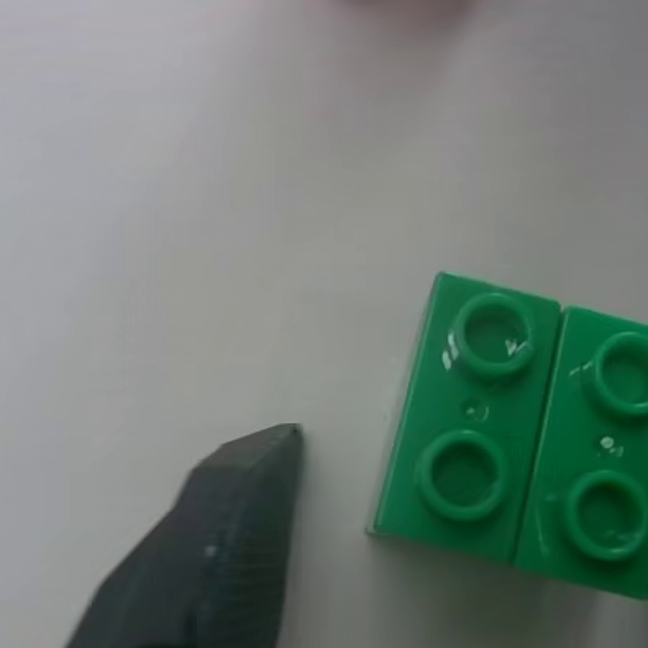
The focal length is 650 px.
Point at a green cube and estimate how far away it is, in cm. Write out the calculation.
Location: (463, 451)
Opposite edges: (441, 545), (505, 289)
Span in the image = sqrt((505 - 441)**2 + (545 - 289)**2) = 264 px
Actual span ~ 3.5 cm
Distance = focal length * actual span / span in the image = 650 * 3.5 / 264 = 8.6 cm
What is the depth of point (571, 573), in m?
0.081
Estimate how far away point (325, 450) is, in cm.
10.4
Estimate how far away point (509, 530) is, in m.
0.083
